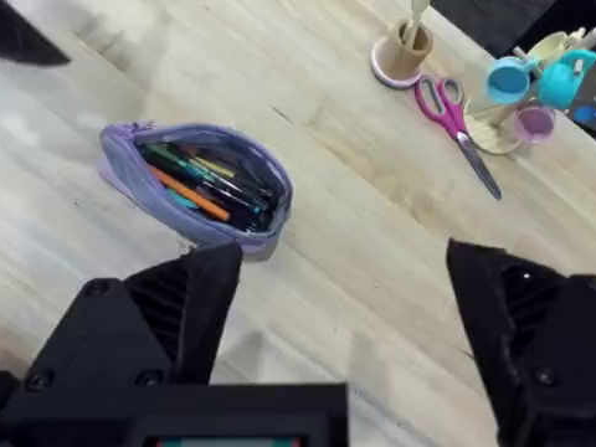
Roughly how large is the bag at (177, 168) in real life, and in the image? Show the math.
Physical size ≈ 21.0 cm
Edge pixels: (101, 130), (285, 222)
Size in pixels = sqrt((285 - 101)^2 + (222 - 130)^2) = 206 px
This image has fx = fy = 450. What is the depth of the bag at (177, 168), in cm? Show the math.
Distance = focal length * physical size / size in pixels = 450 * 21.0 / 206 = 45.9 cm
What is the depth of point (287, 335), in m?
0.52
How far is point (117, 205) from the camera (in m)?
0.51
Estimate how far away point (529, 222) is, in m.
0.65
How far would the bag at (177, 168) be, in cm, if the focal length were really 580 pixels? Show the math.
Distance = focal length * physical size / size in pixels = 580 * 21.0 / 206 = 59.1 cm
